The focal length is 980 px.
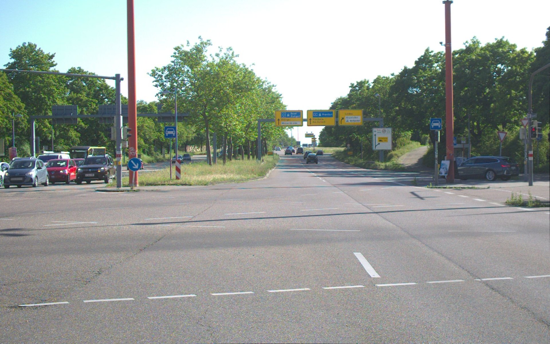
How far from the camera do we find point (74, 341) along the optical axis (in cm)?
832

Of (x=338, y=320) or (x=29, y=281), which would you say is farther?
(x=29, y=281)

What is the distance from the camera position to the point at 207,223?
72.1 ft

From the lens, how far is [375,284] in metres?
12.0

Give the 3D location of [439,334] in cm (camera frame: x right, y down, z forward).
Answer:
(148, 147, 873)

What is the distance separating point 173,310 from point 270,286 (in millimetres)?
2071

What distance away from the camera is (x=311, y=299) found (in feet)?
35.4

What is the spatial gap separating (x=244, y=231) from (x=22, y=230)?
4490 mm

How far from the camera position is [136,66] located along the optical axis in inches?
1885

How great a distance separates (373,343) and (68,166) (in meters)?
50.7

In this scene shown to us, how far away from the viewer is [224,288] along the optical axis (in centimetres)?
1181

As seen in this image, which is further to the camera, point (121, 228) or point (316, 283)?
point (121, 228)

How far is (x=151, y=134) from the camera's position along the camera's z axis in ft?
143

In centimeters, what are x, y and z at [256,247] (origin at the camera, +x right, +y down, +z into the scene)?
(-28, 132, 1644)

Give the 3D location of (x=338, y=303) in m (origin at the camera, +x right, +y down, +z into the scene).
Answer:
(0.70, 1.44, 10.53)

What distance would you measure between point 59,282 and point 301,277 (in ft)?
9.99

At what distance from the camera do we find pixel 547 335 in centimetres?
862

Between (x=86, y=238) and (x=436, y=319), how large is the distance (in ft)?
33.5

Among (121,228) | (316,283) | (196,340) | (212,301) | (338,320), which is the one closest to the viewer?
(196,340)

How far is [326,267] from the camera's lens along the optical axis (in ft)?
45.2

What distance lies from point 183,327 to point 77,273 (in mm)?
4214

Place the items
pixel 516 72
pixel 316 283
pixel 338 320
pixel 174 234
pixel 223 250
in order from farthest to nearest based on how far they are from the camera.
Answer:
1. pixel 516 72
2. pixel 174 234
3. pixel 223 250
4. pixel 316 283
5. pixel 338 320

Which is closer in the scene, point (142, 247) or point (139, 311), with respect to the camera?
point (139, 311)
